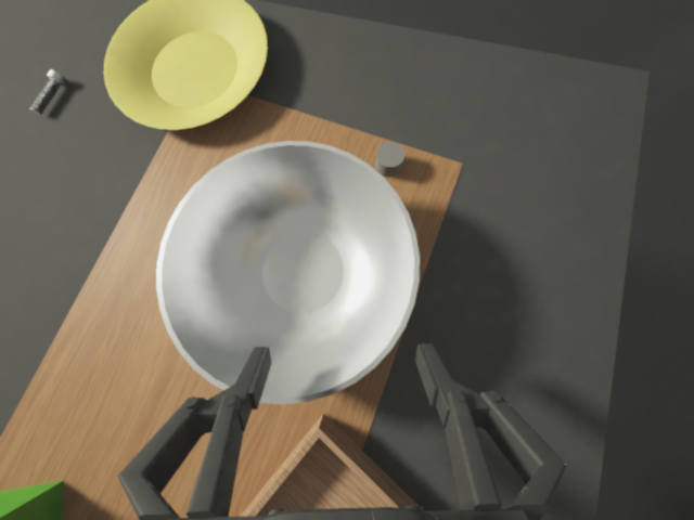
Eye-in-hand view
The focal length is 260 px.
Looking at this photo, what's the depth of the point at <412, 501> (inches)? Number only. 6.7
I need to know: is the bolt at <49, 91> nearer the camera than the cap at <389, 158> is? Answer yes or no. no
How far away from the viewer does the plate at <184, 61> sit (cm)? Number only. 23.7
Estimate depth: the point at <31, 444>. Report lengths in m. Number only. 0.190
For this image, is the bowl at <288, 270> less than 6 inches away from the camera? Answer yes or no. no
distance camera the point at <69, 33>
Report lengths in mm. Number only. 256
